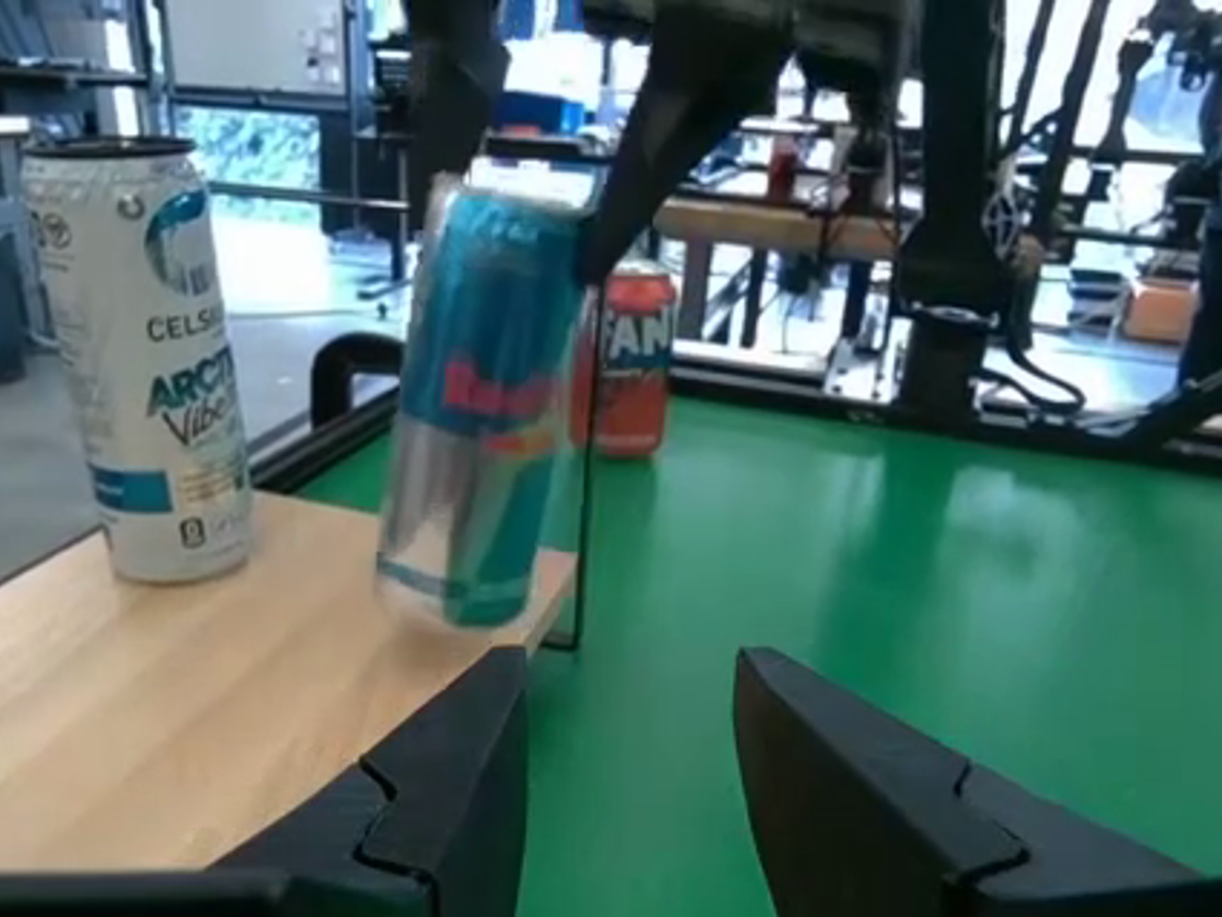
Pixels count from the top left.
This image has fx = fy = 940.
1. Which side of the blue can @ (475, 406) would I tap, right or left as seen in the image, to move it closer to the white can @ (159, 357)?
[a] right
[b] left
a
2. Suppose someone at the camera is told the white can @ (159, 357) is rightward of the blue can @ (475, 406). Were they told the truth?
[a] no
[b] yes
a
